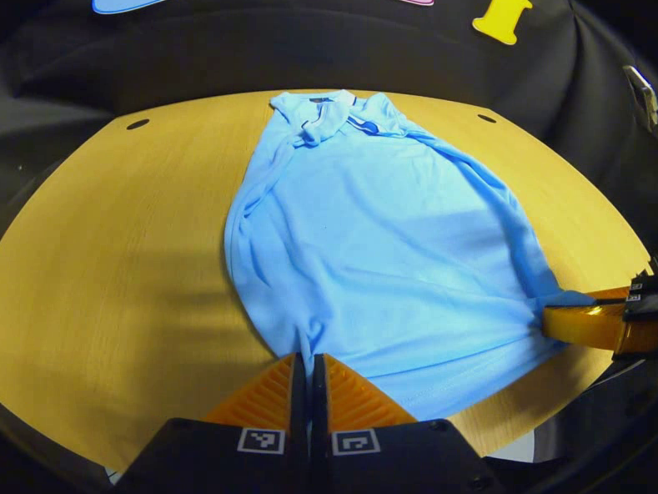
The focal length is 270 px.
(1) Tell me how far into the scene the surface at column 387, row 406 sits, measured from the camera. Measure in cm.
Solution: The depth is 8.9 cm.
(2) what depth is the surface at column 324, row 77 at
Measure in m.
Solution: Somewhere near 0.512 m.
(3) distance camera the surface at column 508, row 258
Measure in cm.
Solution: 20.8 cm.
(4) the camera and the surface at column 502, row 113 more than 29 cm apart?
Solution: yes
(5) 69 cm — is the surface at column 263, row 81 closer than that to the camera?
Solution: yes
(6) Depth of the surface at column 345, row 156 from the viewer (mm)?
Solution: Depth: 301 mm.
